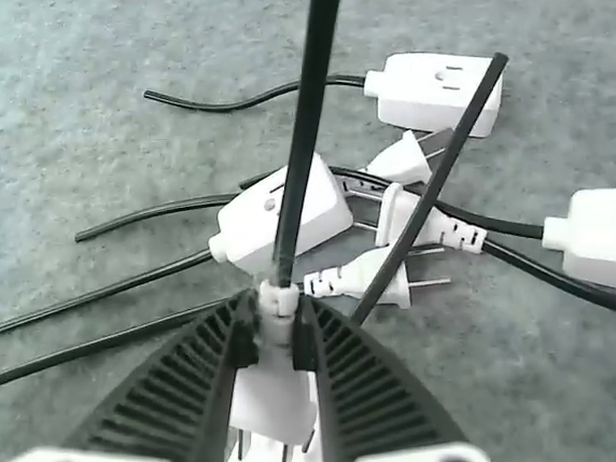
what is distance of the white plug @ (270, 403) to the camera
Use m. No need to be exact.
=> 0.13 m
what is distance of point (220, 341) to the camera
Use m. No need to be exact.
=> 0.11 m
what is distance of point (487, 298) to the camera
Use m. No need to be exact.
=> 0.17 m
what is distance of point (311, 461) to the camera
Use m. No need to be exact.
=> 0.15 m
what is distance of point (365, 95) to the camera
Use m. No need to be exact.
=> 0.23 m
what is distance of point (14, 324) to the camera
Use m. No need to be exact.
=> 0.21 m
